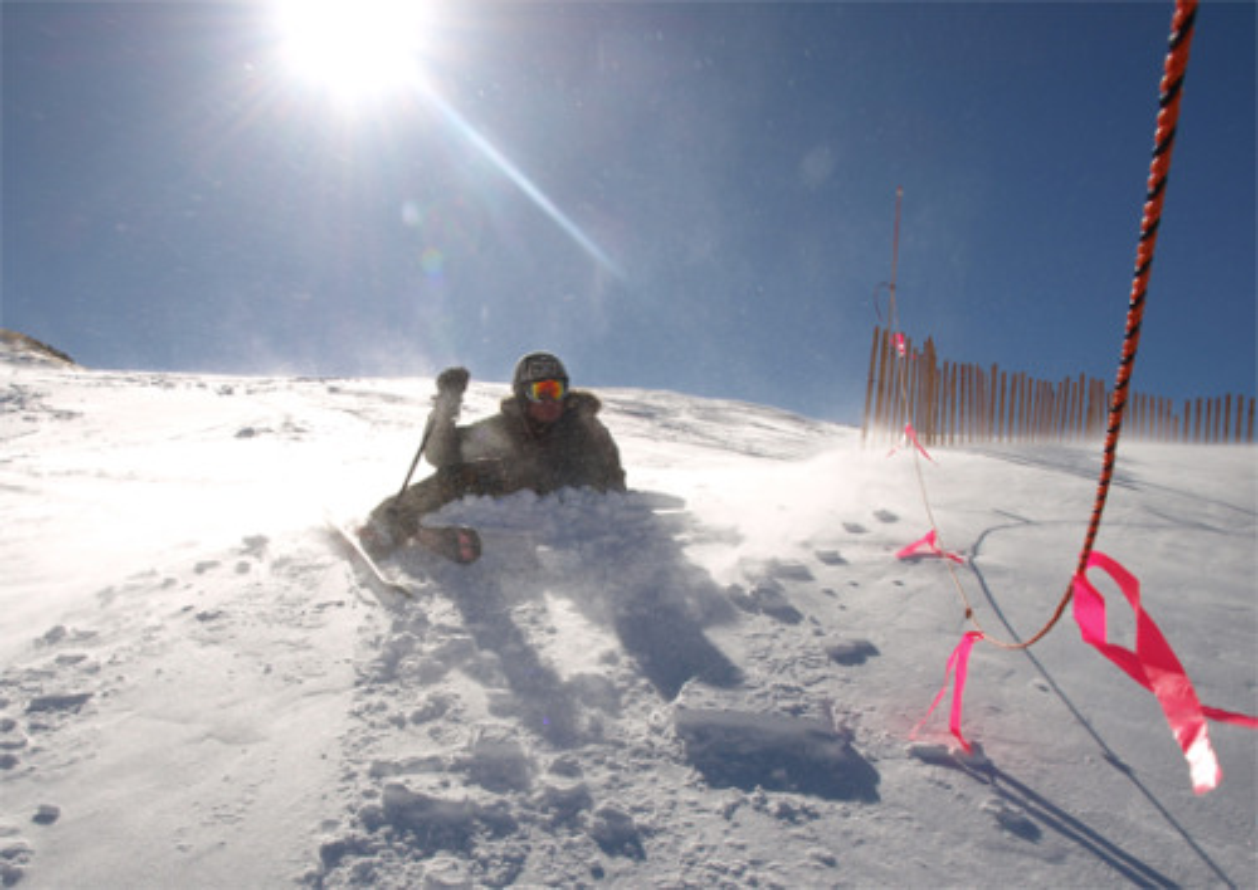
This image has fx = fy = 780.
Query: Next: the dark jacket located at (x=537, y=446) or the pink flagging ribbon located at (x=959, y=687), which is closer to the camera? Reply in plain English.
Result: Out of the dark jacket located at (x=537, y=446) and the pink flagging ribbon located at (x=959, y=687), closest to the camera is the pink flagging ribbon.
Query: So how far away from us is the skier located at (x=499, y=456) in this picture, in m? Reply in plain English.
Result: The depth of the skier located at (x=499, y=456) is 2.813 m.
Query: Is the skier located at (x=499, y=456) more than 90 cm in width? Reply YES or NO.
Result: NO
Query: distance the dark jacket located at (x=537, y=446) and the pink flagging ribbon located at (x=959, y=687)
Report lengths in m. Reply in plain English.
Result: From the dark jacket located at (x=537, y=446) to the pink flagging ribbon located at (x=959, y=687) it is 1.726 m.
